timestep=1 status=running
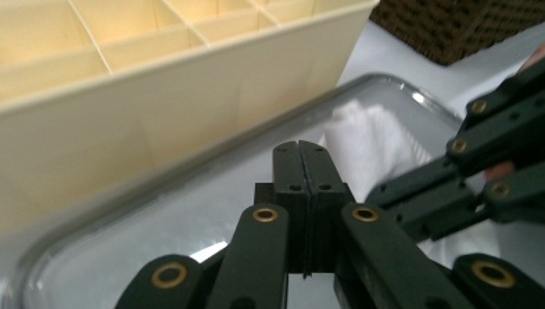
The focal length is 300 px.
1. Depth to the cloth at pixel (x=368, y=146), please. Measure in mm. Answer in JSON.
{"answer_mm": 121}
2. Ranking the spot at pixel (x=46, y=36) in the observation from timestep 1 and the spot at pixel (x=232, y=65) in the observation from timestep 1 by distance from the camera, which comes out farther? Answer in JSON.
{"answer": "spot at pixel (x=46, y=36) in the observation from timestep 1"}
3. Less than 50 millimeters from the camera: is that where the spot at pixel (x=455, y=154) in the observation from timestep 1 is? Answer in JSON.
{"answer": false}
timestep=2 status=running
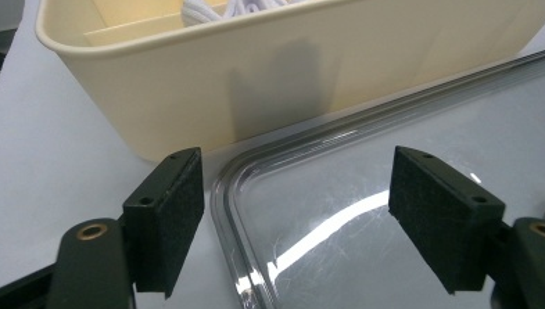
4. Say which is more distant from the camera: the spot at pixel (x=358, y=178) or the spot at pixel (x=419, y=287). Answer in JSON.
{"answer": "spot at pixel (x=358, y=178)"}
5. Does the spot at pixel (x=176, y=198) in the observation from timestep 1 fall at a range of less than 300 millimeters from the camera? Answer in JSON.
{"answer": true}
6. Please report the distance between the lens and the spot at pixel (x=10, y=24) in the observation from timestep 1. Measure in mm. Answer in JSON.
{"answer_mm": 185}
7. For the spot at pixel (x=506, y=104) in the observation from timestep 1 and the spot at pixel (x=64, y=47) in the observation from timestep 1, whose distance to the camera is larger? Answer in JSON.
{"answer": "spot at pixel (x=64, y=47) in the observation from timestep 1"}
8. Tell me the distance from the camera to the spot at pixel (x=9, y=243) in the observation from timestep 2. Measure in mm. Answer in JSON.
{"answer_mm": 136}
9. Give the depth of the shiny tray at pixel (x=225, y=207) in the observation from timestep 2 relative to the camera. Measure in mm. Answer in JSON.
{"answer_mm": 147}
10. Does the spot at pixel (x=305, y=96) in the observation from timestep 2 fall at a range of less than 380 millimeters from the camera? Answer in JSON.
{"answer": true}
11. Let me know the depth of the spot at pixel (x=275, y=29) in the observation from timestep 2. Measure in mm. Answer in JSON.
{"answer_mm": 115}
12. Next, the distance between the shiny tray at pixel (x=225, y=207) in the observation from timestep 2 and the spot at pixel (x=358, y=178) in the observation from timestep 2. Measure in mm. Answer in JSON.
{"answer_mm": 69}
